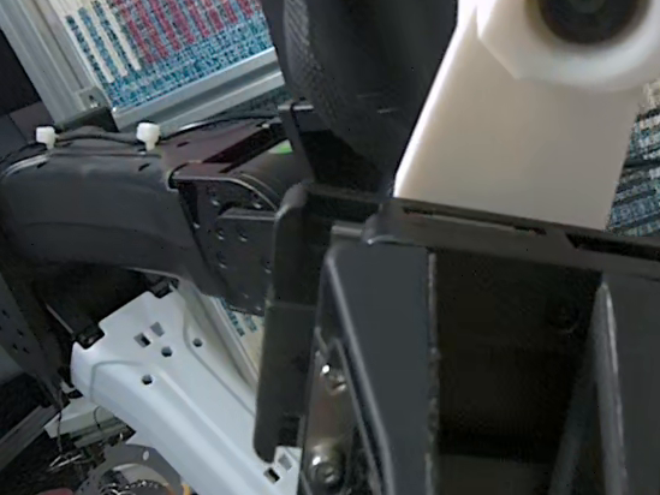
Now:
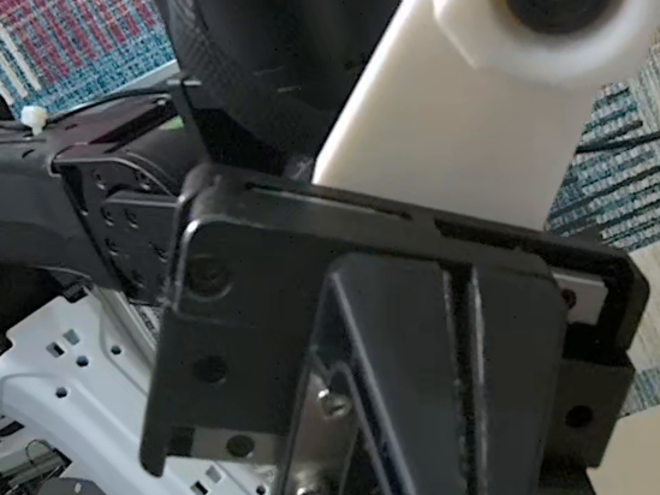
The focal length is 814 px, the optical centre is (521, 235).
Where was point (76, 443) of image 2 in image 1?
[157, 427]
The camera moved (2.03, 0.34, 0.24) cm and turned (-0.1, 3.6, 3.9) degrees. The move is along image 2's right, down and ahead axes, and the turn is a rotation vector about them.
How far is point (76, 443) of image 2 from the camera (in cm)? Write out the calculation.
Same point in image 1: (157, 427)
Lens distortion: small, but non-square pixels can throw off triangulation
Depth by eye ≈ 42.0 cm
